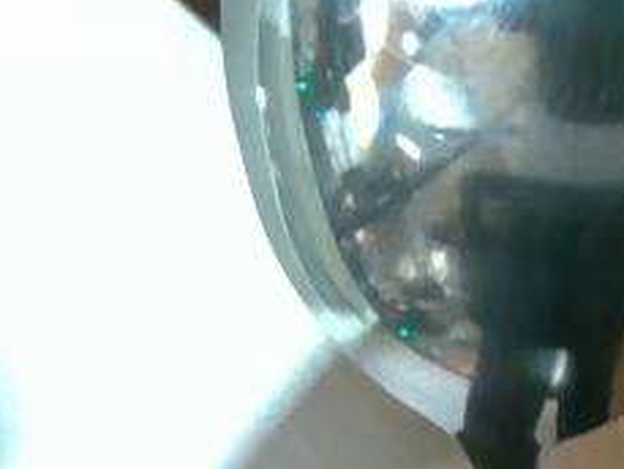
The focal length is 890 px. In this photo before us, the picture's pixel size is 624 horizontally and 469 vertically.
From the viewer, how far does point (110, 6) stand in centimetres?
18.5

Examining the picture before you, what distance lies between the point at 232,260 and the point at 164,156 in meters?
0.03

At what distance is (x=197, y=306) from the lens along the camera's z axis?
192 mm

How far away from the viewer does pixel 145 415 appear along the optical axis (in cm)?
19.4

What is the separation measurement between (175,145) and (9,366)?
0.05 meters

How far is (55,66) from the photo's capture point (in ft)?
0.61

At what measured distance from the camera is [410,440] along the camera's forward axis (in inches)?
7.92

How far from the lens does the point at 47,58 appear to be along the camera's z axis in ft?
0.61

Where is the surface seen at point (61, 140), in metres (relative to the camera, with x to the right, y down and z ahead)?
(-0.047, -0.019, 0.187)

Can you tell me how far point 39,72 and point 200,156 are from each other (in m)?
0.03

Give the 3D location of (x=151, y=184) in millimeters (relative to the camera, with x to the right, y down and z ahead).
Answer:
(-31, -10, 188)

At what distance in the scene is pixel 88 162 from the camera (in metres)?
0.19

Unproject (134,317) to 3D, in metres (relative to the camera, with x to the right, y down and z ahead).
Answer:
(-0.034, 0.017, 0.191)

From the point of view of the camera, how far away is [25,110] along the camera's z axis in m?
0.19

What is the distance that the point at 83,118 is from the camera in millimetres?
187

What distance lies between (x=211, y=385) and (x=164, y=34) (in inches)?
2.87
